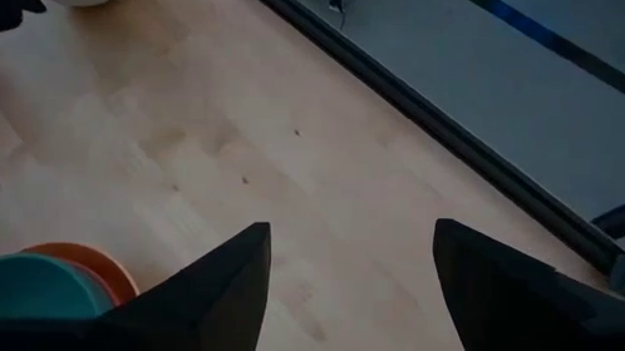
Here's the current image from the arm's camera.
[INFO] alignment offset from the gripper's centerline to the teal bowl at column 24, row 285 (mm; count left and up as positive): 236, -145
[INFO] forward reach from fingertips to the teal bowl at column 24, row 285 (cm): 16.9
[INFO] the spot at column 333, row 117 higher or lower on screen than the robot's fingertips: higher
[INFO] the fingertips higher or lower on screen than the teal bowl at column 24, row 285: higher
